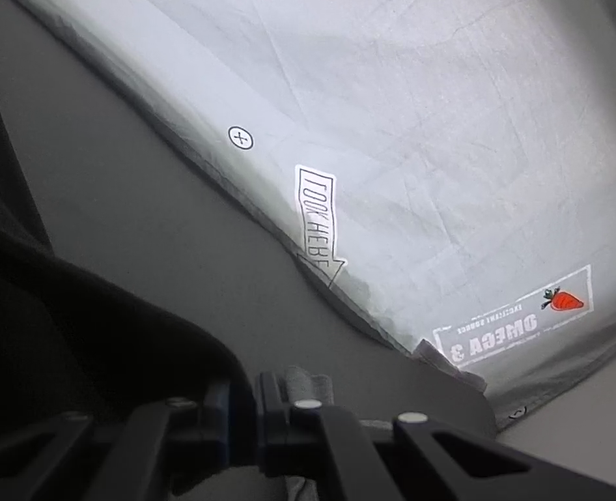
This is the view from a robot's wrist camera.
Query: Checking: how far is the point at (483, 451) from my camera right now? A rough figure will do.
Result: 78 mm.
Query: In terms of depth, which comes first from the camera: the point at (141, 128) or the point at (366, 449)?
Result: The point at (366, 449).
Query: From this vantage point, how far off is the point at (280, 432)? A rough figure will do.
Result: 96 mm.
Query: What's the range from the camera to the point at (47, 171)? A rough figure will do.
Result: 293 mm.
